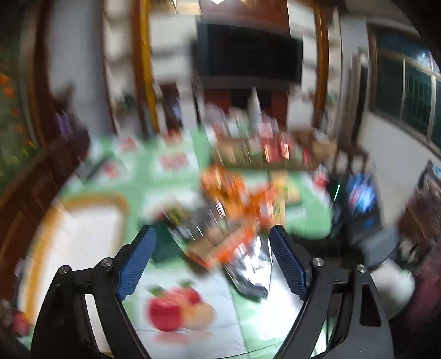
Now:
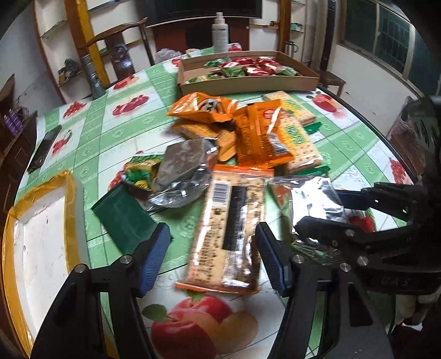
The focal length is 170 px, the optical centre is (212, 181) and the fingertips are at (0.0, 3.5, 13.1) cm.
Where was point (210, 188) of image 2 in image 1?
[214, 229]
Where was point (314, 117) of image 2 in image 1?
[300, 198]
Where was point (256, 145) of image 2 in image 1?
[251, 213]
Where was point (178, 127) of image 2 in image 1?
[204, 189]
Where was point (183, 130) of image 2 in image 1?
[207, 192]
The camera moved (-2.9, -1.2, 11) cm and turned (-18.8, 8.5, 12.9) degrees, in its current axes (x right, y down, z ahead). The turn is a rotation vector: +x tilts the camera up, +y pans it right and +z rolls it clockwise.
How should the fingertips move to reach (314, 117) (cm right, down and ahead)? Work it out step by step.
Same point in image 1: (300, 198)
Lens distortion: too large to triangulate
Depth ≈ 21.5 cm
Right of the camera ≈ 15.7 cm
Down from the camera ≈ -9.8 cm
From the fingertips = (right, down, depth) - fingertips = (15.7, -9.8, 21.5) - (0.0, 3.5, 13.1) = (15.7, -13.3, 8.4) cm
Between the fingers? no
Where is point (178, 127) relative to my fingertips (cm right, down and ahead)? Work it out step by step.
Same point in image 1: (204, 189)
Lens distortion: too large to triangulate
Depth ≈ 22.3 cm
Right of the camera ≈ -4.7 cm
Down from the camera ≈ -7.4 cm
From the fingertips = (right, down, depth) - fingertips = (-4.7, -7.4, 22.3) - (0.0, 3.5, 13.1) = (-4.7, -10.9, 9.2) cm
Between the fingers? no
